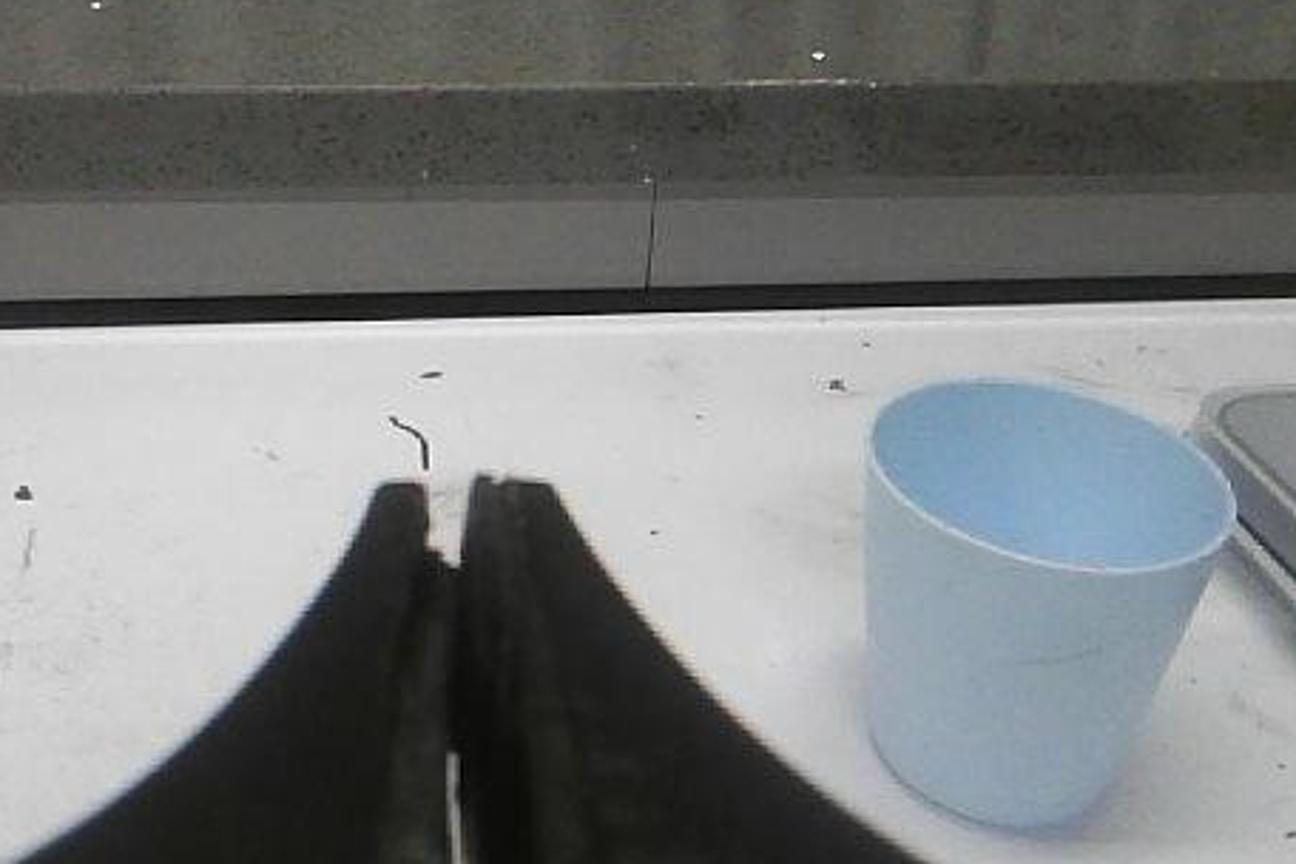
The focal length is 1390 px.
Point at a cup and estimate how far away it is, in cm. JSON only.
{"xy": [1038, 598], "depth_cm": 28.3}
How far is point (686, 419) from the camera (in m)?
0.48
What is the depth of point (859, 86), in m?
0.52
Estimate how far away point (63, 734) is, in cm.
34.8
